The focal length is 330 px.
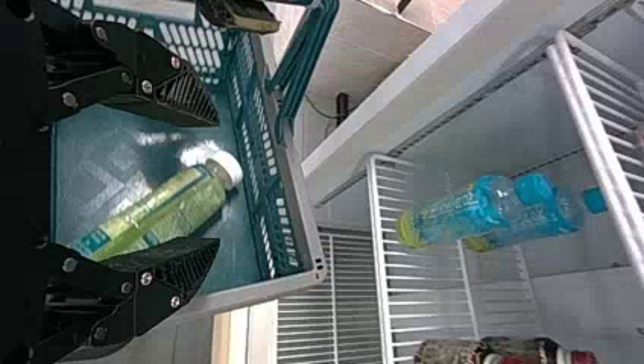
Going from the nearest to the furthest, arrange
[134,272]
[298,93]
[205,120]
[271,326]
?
[134,272]
[205,120]
[298,93]
[271,326]

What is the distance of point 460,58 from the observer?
348 millimetres

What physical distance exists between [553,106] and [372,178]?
0.846ft

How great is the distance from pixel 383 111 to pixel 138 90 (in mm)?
343

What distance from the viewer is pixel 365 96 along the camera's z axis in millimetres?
1599

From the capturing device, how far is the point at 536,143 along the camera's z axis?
20.39 inches

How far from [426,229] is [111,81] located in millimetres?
402

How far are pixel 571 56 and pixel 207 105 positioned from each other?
0.996 ft

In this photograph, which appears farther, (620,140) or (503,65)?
(503,65)

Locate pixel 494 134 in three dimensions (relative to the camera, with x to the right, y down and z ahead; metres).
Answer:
(0.251, -0.070, 0.493)

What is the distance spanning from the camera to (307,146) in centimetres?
144.5

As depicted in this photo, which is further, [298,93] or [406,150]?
[406,150]

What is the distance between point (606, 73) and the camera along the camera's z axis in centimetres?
34.4

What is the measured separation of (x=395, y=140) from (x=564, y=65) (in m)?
0.24

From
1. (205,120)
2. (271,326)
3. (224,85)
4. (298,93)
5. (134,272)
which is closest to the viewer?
(134,272)

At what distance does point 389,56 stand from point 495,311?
1100 mm

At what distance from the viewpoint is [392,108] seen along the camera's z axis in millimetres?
427

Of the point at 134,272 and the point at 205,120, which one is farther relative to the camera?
the point at 205,120

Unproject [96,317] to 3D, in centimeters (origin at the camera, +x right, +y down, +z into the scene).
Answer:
(-7.3, 4.4, 10.4)

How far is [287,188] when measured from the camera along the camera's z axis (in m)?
0.25

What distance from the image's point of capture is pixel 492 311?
1.775ft

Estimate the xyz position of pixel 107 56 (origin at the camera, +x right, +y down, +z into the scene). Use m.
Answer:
(-0.080, -0.045, 0.119)

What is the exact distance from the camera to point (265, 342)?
0.76 metres
